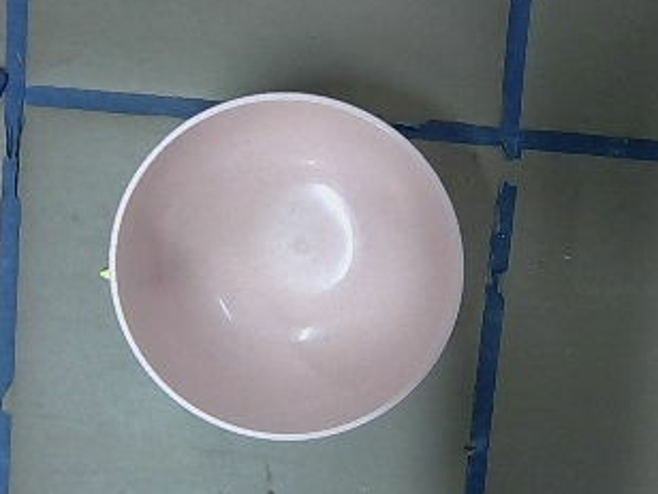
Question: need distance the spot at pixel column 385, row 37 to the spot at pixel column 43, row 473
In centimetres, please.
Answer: roughly 27.7 centimetres

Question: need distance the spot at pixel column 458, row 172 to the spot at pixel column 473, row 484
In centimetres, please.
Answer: roughly 15.9 centimetres

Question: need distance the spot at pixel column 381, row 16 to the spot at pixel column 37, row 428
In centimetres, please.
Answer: roughly 26.7 centimetres

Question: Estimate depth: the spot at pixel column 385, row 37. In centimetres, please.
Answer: Looks like 47.1 centimetres.

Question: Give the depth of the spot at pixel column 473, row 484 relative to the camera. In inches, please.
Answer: Somewhere near 19.7 inches.

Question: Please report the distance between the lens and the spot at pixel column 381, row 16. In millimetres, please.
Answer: About 469 millimetres.

